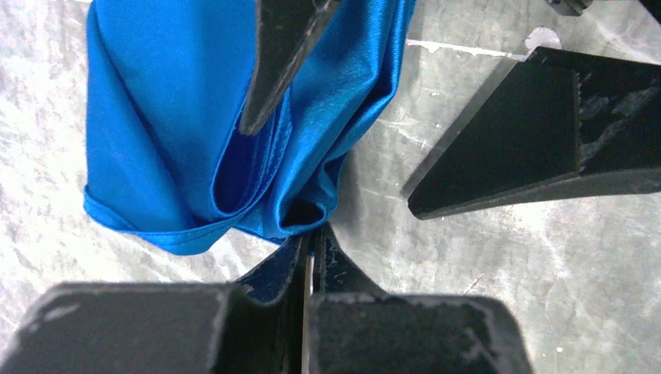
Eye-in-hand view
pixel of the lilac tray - Not in the image.
